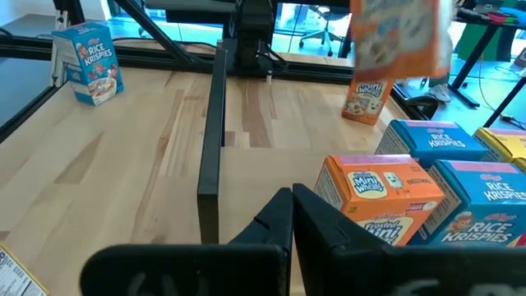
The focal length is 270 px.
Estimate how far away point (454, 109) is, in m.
2.70
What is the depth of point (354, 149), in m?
0.48
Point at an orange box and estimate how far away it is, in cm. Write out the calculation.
Location: (367, 94)
Endpoints: (348, 92), (384, 103)
Apparent span = √((384 - 348)² + (103 - 92)²) = 38 px
Physical span ≈ 7.2 cm
Distance from the camera = focal length × physical span / apparent span = 270 × 7.2 / 38 = 51.2 cm
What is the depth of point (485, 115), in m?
2.68
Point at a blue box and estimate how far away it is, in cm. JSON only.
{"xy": [431, 140], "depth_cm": 23.0}
